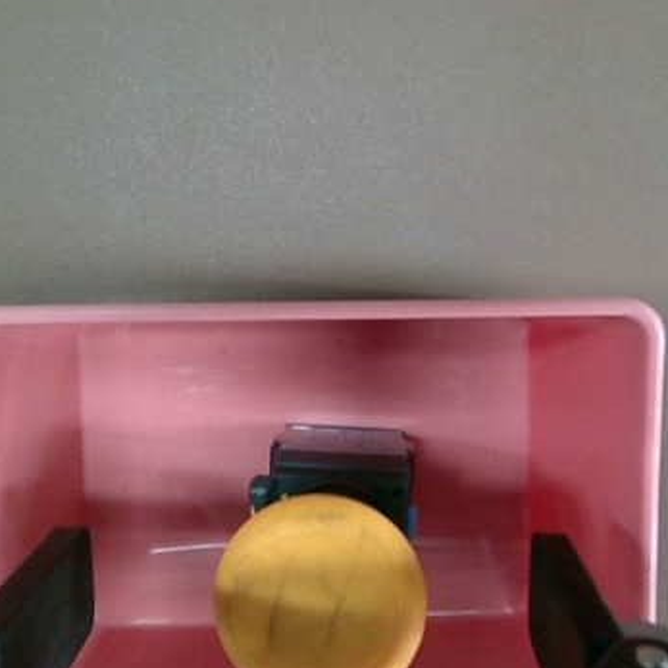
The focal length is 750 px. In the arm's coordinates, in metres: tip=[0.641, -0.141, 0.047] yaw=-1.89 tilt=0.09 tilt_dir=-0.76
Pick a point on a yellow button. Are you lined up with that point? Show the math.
Yellow button: at (320, 586)
Spot straight below the gripper: (317, 551)
Error right in the picture ≈ 0.001 m
Error up in the picture ≈ 0.007 m, after correcting for the viewing angle (in raw pixels, the point is below the landing spot)
Picture right, in the arm's axes = (cos(yaw), sin(yaw)) = (cos(-1.89), sin(-1.89)) = (-0.314, -0.949)
Picture up, in the arm's axes = (-sin(yaw), cos(yaw)) = (0.949, -0.314)
Move = error right × picture right + error up × picture up = 0.001 × (-0.314, -0.949) + 0.007 × (0.949, -0.314) = (0.006, -0.003) m
Target = tip + move = (0.641, -0.141) + (0.006, -0.003) = (0.647, -0.144) m
Length of the move = √(0.006² + (-0.003)²) = 0.007 m
Lined up (within 0.02 m)? 0.007 < 0.02, so yes
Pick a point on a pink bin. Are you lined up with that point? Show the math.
Pink bin: at (116, 420)
Spot straight below the gripper: (317, 551)
Error right in the picture ≈ -0.057 m
Error up in the picture ≈ 0.019 m
Picture right, in the arm's axes = (cos(yaw), sin(yaw)) = (cos(-1.89), sin(-1.89)) = (-0.314, -0.949)
Picture up, in the arm's axes = (-sin(yaw), cos(yaw)) = (0.949, -0.314)
Move = error right × picture right + error up × picture up = -0.057 × (-0.314, -0.949) + 0.019 × (0.949, -0.314) = (0.036, 0.048) m
Target = tip + move = (0.641, -0.141) + (0.036, 0.048) = (0.677, -0.093) m
Length of the move = √(0.036² + 0.048²) = 0.060 m
Lined up (within 0.02 m)? 0.060 ≥ 0.02, so no
